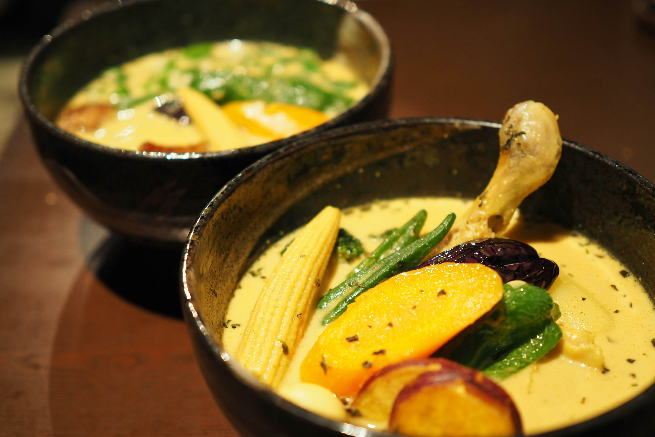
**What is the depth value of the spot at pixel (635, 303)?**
Approximately 29.2 centimetres.

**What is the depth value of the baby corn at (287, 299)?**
Approximately 28.2 centimetres.

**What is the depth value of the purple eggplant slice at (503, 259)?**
Approximately 27.8 centimetres.

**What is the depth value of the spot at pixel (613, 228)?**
Approximately 30.9 centimetres.

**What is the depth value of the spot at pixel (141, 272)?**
Approximately 39.0 centimetres.

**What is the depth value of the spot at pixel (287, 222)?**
Approximately 33.4 centimetres.

